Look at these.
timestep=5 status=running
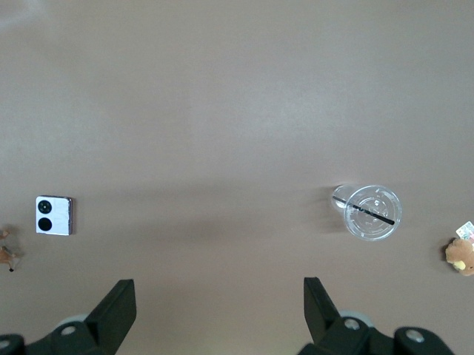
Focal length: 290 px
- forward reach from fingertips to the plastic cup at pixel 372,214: 317 millimetres.
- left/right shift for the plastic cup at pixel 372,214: Right: 242 millimetres.
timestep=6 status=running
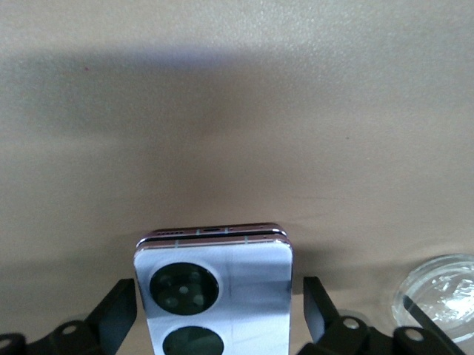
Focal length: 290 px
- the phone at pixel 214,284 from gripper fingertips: 24 millimetres.
